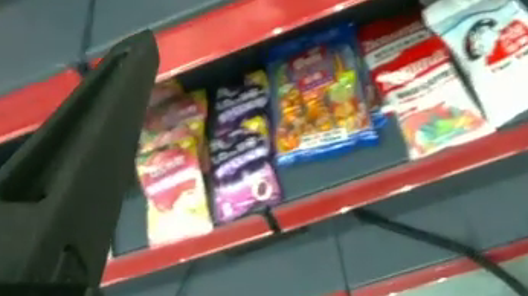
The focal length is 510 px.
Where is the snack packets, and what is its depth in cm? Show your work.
Pixel: (333, 95)
Edge pixels: (273, 104), (370, 81)
Size in pixels = sqrt((370 - 273)^2 + (104 - 81)^2) = 100 px
Actual size ≈ 16.4 cm
Distance from the camera = focal length * actual size / size in pixels = 510 * 16.4 / 100 = 83.6 cm
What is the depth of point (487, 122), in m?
0.728
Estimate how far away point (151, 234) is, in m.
0.828
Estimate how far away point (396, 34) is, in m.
0.843
